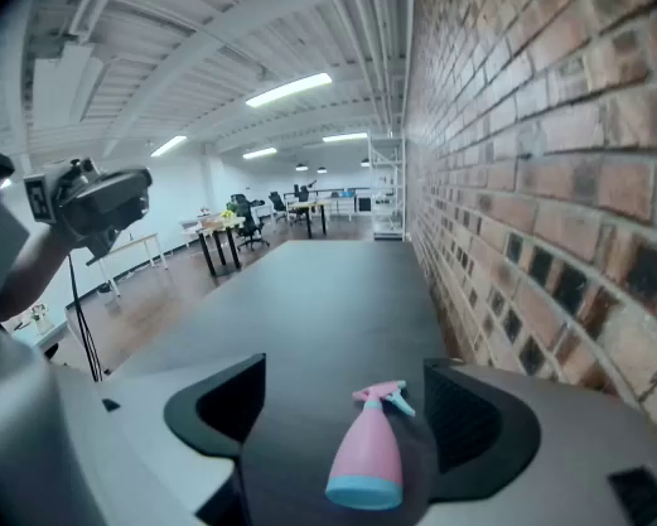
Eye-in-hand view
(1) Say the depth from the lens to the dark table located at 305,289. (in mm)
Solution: 677 mm.
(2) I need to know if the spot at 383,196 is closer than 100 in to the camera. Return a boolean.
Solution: False
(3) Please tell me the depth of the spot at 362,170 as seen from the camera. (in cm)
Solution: The depth is 519 cm.
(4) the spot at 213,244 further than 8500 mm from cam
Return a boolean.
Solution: False
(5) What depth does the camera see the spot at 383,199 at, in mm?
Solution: About 4093 mm.
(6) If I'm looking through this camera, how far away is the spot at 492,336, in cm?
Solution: Close to 29 cm.
